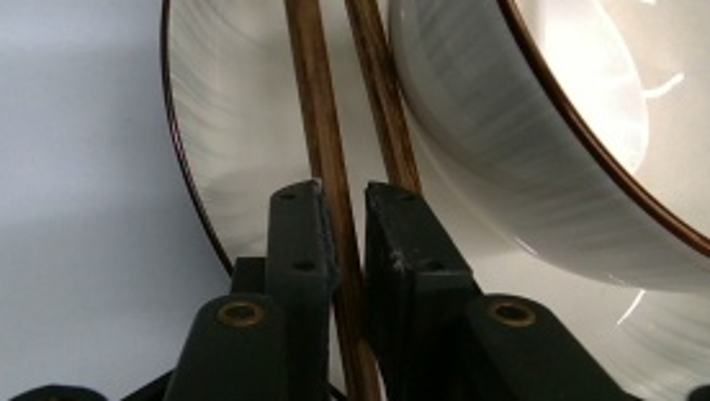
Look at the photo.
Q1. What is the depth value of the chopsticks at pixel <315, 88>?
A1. Approximately 10.7 cm.

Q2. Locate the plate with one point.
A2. <237, 116>

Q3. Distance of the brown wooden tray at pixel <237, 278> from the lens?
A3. I'd need a view that shows the brown wooden tray, and this one doesn't.

